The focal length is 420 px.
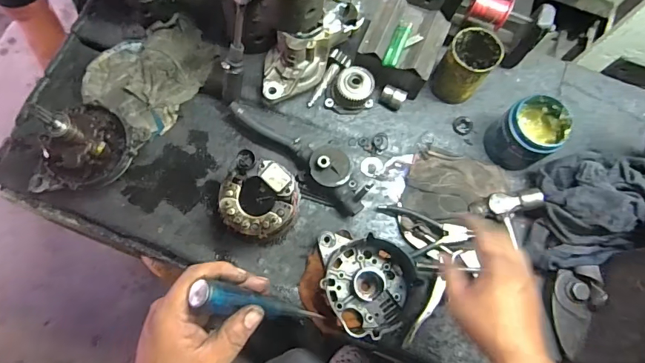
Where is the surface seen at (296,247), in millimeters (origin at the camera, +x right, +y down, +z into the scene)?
(-41, 106, 676)

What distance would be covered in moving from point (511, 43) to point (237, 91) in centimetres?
46.5

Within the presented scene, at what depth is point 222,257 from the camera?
66.6 cm

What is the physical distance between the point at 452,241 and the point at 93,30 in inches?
28.05

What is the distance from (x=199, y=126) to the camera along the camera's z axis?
2.359 ft

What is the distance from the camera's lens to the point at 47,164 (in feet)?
2.032

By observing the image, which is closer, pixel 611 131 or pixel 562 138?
pixel 562 138

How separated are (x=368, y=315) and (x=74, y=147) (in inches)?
19.14

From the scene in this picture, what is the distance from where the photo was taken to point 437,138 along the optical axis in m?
0.727

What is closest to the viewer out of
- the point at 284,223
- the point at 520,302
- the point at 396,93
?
the point at 520,302

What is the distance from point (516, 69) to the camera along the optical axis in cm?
77.4

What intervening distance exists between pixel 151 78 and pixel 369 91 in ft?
1.208

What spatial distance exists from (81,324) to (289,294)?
1.098 meters

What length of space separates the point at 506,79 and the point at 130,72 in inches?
25.73

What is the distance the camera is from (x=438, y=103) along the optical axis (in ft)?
2.439

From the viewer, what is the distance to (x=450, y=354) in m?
0.642

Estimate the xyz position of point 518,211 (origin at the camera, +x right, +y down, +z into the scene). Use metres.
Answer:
(0.307, 0.047, 0.682)

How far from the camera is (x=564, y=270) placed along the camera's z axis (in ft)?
2.141

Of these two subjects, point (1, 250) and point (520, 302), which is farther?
point (1, 250)

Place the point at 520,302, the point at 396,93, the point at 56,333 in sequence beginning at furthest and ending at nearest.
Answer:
the point at 56,333, the point at 396,93, the point at 520,302

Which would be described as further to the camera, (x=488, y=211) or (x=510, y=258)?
(x=488, y=211)

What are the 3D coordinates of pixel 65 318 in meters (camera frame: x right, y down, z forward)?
(-0.865, 0.460, 1.390)

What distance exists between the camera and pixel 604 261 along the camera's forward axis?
644 millimetres
